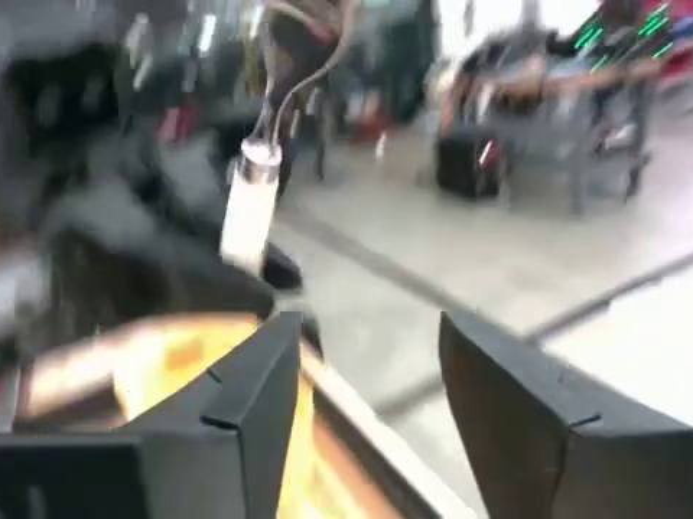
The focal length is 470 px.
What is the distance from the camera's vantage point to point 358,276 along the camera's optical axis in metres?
2.71

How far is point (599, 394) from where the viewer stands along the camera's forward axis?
6.9cm

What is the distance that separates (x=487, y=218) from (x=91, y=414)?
298.6 cm

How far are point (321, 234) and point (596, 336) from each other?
201.8cm

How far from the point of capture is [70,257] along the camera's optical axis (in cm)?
16.0

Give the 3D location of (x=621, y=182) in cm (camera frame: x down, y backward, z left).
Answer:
(-55.3, -337.0, -196.6)

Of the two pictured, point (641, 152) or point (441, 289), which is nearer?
point (441, 289)

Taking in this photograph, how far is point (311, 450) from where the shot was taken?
0.39m

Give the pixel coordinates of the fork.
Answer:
(270, 98)

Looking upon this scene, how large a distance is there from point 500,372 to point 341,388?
435 millimetres

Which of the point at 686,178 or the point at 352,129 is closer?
the point at 686,178

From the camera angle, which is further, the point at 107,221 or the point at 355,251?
the point at 355,251

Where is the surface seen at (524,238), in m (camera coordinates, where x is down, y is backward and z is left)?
(-0.125, -2.793, -1.054)

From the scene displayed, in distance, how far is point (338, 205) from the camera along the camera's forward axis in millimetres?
3976

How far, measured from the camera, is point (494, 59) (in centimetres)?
354.2

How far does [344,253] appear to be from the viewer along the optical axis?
10.028ft

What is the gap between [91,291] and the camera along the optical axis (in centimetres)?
16.9

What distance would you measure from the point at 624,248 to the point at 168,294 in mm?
2776
